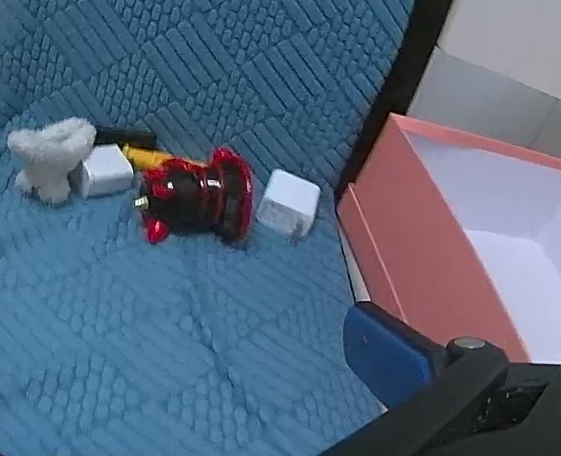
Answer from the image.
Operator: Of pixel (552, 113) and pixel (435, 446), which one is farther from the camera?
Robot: pixel (552, 113)
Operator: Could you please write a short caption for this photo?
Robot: Small objects rest on a quilted blue surface beside an open pink box.
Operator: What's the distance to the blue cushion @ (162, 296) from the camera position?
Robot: 42cm
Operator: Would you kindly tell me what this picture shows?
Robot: It shows a few small items, including a black and red object and a fuzzy white one, lying on textured blue fabric next to a pink box with a white interior.
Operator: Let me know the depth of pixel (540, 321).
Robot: 57cm
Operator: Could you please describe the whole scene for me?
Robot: A blue quilted fabric covers most of the view, with a fuzzy white item, two white block-like objects, a shiny black and red object, and some yellow and black pieces lying on it. On the right stands an open pink box with a white inside. Part of a black gripper with a blue pad reaches in from the lower right corner.
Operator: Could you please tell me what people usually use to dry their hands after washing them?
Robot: A towel.
